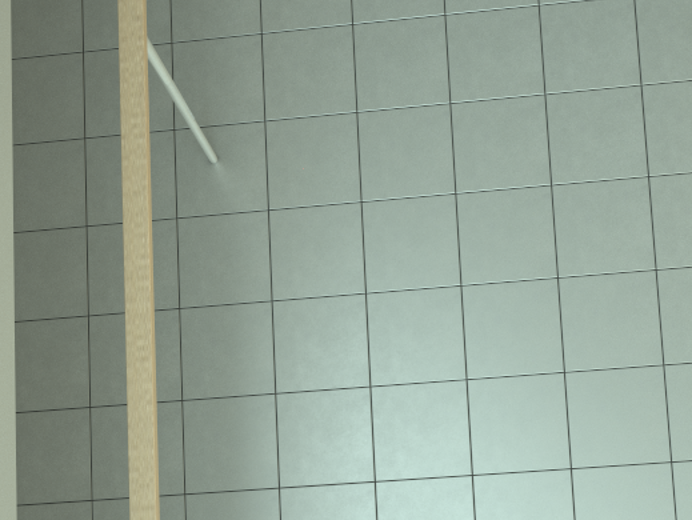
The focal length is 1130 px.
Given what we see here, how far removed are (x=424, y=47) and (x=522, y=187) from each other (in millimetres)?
612

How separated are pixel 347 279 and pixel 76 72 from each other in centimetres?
126

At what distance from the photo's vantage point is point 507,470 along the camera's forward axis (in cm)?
364

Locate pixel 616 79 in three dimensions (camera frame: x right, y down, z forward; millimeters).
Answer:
(920, -592, 4043)

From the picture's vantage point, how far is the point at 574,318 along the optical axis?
149 inches

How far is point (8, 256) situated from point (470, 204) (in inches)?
72.3

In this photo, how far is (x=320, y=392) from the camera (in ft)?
12.5

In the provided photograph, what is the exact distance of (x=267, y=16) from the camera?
431 centimetres

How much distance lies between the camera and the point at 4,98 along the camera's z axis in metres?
2.66

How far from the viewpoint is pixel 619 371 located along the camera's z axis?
370cm

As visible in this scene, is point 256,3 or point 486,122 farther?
point 256,3

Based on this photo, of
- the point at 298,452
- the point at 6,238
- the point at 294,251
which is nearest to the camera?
the point at 6,238

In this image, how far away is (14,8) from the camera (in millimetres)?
4468

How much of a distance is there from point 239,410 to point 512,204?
1.15 meters

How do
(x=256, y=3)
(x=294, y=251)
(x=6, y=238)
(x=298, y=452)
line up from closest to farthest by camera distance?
1. (x=6, y=238)
2. (x=298, y=452)
3. (x=294, y=251)
4. (x=256, y=3)

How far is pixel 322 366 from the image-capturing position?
3.85 meters

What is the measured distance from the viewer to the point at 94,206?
4167 mm

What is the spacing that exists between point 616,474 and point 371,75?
1625 mm

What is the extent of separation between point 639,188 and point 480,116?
59 centimetres

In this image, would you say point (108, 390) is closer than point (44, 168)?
Yes

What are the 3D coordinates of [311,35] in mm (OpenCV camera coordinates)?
(-115, -754, 4264)

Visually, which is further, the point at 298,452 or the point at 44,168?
the point at 44,168

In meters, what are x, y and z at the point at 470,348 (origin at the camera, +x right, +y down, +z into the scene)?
(0.41, 0.29, 3.80)
